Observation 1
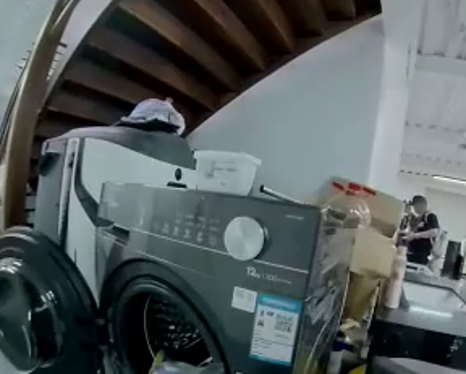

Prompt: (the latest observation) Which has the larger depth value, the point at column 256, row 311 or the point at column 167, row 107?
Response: The point at column 167, row 107

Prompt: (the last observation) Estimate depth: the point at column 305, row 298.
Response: 308mm

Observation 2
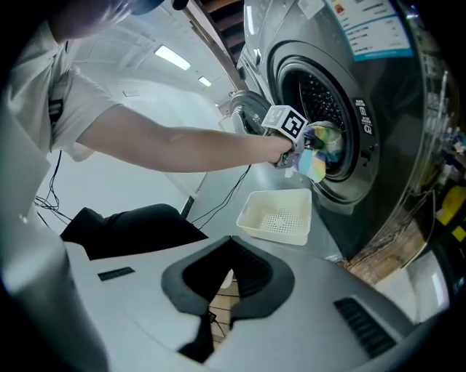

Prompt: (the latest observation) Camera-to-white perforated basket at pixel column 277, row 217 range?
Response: 645mm

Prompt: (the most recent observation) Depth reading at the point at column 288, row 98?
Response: 342mm

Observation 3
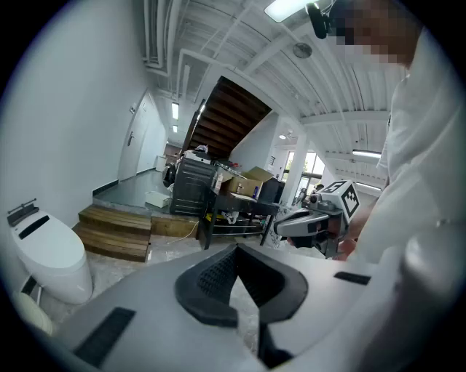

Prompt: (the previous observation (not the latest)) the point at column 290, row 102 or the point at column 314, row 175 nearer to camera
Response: The point at column 314, row 175

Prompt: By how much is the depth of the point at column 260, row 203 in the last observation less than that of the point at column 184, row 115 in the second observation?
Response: 721mm

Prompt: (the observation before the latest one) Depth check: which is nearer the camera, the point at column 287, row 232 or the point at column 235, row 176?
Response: The point at column 287, row 232

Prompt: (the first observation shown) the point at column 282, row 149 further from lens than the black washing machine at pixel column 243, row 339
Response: Yes

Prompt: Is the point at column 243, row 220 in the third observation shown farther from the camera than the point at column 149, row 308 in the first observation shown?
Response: Yes

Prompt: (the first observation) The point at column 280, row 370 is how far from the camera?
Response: 306mm

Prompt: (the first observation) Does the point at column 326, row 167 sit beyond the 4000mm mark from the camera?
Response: No

